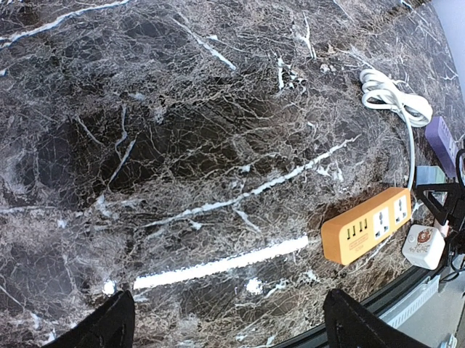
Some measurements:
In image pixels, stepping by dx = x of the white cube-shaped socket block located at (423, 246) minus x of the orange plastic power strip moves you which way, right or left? right
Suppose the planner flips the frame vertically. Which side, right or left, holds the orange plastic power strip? right
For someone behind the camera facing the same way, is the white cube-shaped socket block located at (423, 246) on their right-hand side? yes
